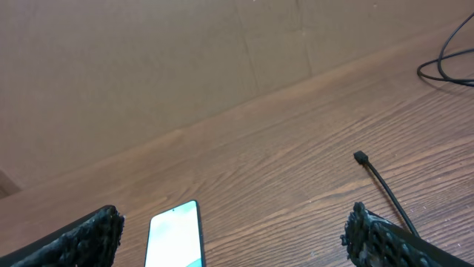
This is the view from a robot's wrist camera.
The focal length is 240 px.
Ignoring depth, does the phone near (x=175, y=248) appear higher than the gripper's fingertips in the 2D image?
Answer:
nope
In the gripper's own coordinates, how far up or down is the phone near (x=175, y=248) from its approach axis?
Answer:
down 7.3 inches
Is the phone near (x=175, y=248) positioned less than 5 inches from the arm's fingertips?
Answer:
nope
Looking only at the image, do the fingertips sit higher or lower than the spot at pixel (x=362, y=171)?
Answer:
lower
